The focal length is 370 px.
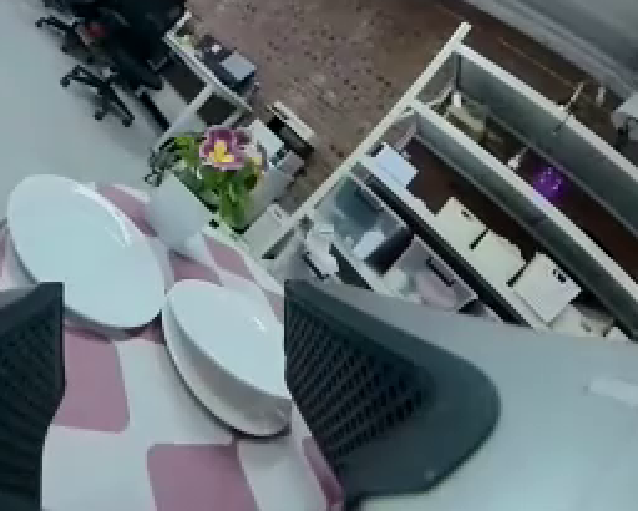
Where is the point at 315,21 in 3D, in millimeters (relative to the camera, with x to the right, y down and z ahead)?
(82, -1954, 2882)

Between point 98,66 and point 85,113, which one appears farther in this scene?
point 98,66

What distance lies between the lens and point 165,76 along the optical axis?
3269 mm

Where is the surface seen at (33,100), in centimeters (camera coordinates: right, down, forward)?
(-147.6, -73.1, 147.6)

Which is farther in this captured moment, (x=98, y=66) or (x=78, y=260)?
(x=98, y=66)

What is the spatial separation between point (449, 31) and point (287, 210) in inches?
72.20

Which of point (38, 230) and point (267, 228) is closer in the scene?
point (38, 230)

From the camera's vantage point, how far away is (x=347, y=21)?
2.813 meters

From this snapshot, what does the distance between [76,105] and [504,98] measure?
103.46 inches

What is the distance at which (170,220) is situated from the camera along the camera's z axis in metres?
0.379

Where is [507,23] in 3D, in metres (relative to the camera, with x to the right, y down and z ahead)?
(1.514, -1.532, 2.498)

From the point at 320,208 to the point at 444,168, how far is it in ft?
3.143

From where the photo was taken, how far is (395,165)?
2340 millimetres

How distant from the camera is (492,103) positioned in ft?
7.618

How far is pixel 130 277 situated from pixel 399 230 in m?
1.856

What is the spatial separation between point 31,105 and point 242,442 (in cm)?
197.4

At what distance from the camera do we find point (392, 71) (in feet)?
8.965

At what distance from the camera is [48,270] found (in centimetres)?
21.3

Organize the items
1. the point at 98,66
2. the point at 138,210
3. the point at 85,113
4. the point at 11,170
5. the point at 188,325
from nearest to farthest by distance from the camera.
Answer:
the point at 188,325 < the point at 138,210 < the point at 11,170 < the point at 85,113 < the point at 98,66

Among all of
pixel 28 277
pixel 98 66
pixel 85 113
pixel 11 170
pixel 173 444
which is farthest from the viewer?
pixel 98 66

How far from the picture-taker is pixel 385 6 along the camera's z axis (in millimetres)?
2736

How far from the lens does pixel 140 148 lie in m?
2.364

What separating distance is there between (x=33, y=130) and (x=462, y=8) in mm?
3085
